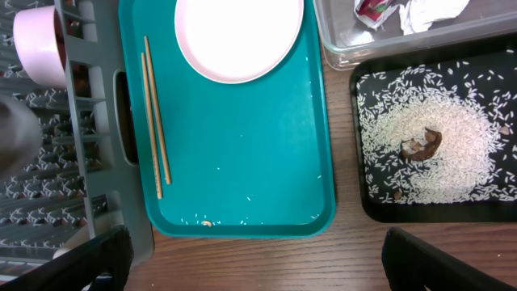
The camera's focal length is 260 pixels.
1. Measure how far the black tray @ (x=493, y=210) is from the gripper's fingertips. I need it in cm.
roughly 33.5 cm
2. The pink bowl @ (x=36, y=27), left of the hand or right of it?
left
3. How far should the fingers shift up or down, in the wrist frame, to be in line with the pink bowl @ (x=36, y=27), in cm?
up by 6.9 cm
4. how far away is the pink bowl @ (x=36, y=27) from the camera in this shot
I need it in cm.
roughly 33.0 cm
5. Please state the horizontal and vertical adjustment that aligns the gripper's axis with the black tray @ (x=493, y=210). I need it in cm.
right by 26.6 cm, down by 11.8 cm
